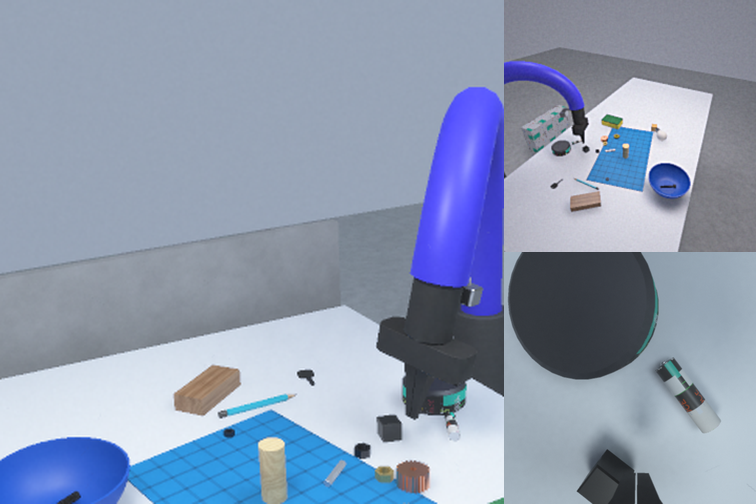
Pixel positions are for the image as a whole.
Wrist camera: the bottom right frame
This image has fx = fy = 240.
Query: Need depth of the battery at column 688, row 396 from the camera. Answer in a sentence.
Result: The camera is separated from the battery at column 688, row 396 by 14.6cm.
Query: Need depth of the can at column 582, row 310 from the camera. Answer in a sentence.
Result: The camera is separated from the can at column 582, row 310 by 12.9cm.
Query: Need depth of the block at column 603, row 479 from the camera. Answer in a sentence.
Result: The camera is separated from the block at column 603, row 479 by 15.2cm.
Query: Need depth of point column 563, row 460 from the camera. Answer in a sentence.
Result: The camera is separated from point column 563, row 460 by 18.4cm.
